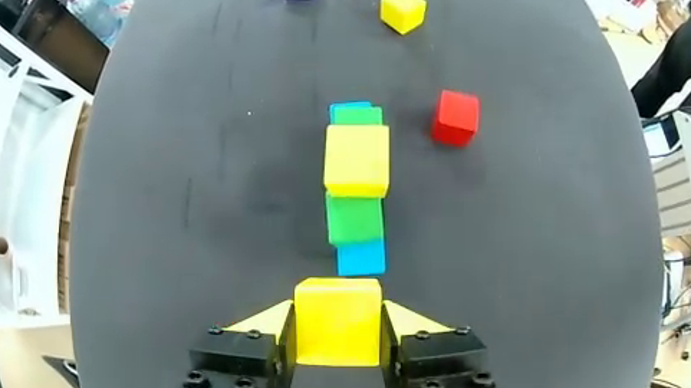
i need the depth for the red cube near (456, 122) -> approximately 206 mm
What width must the gripper clear to close on the yellow cube near (356, 158)? -> approximately 31 mm
What depth does the camera see the yellow cube near (356, 158) at? -> approximately 146 mm
How far does the green cube near (354, 219) lie from the point of view of this shot? -> approximately 165 mm
